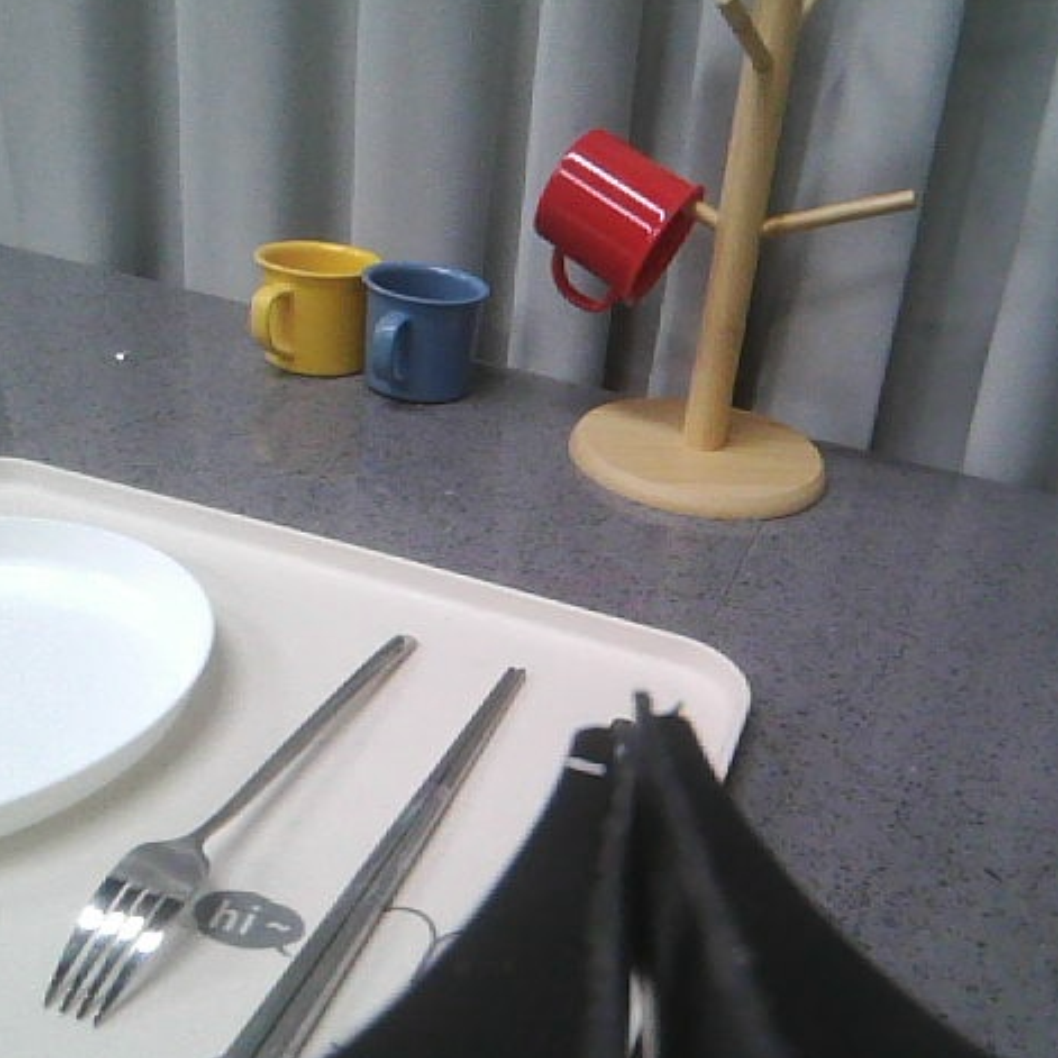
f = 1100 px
Operator: If something struck the round white plate seen at (57, 636) on its right as seen in the photo, would the round white plate seen at (57, 636) move toward the middle or the edge of the frame?
Robot: the edge
Operator: To get the round white plate seen at (57, 636) more centred, should the arm rotate the camera a bit left?
Robot: yes
